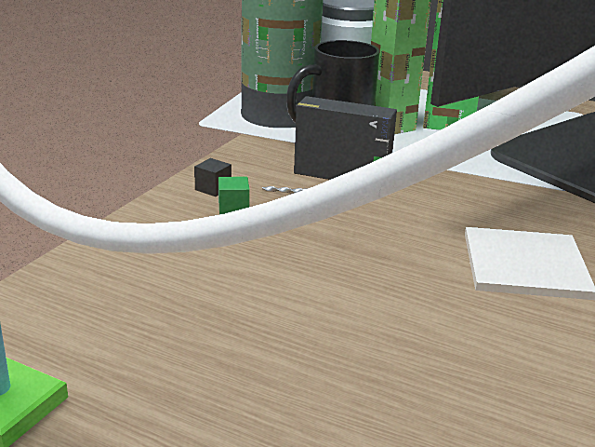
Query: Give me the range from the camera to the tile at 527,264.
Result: about 63.2 cm
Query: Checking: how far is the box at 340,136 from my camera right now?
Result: about 75.0 cm
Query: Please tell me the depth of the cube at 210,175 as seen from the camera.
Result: about 72.5 cm
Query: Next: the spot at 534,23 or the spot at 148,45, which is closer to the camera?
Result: the spot at 534,23
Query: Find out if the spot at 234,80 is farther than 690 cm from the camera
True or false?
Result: false
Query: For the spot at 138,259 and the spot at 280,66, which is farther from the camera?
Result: the spot at 280,66
